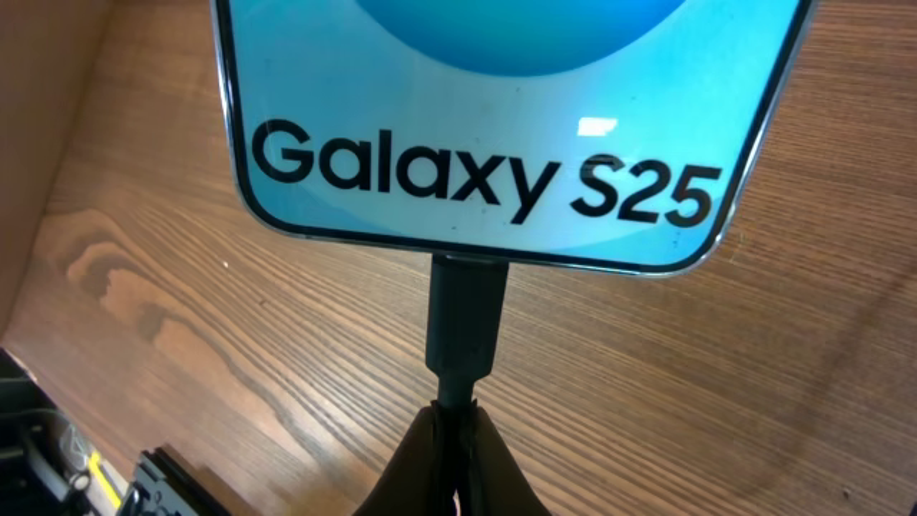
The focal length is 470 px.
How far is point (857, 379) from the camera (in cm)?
23.7
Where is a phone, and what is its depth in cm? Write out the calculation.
Location: (530, 131)
Opposite edges: (229, 137), (762, 137)
Apparent span = 762 - 229 = 533 px
Actual span ≈ 6.8 cm
Distance = focal length * actual span / apparent span = 470 * 6.8 / 533 = 6.0 cm
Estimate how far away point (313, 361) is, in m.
0.40
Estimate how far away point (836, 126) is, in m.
0.26
